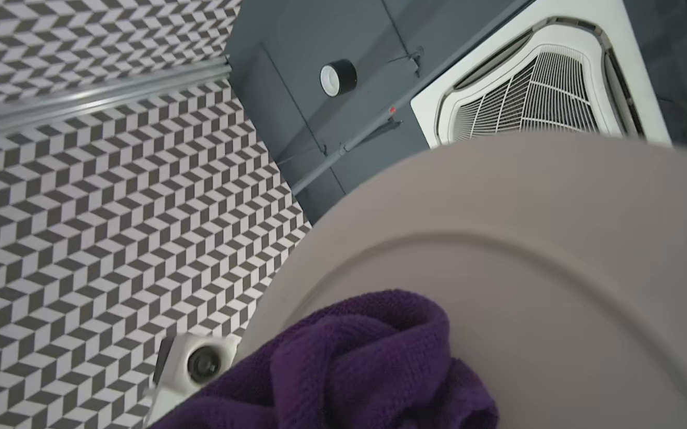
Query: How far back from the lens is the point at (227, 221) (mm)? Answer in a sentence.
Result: Relative to the camera, the point at (227, 221) sits at a depth of 710 mm.
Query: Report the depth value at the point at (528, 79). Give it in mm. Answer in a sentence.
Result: The camera depth at the point at (528, 79) is 1174 mm.
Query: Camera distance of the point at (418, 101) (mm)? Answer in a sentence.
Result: The camera is separated from the point at (418, 101) by 1444 mm.
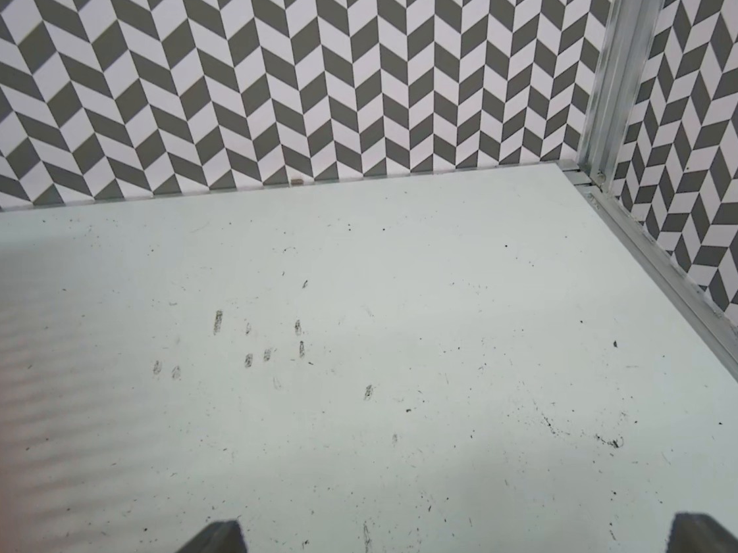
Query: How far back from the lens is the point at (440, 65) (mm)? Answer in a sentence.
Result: Relative to the camera, the point at (440, 65) sits at a depth of 398 mm.
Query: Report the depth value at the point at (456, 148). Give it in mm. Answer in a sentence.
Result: The camera depth at the point at (456, 148) is 447 mm.
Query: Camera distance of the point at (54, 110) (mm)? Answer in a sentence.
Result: The camera is separated from the point at (54, 110) by 400 mm.
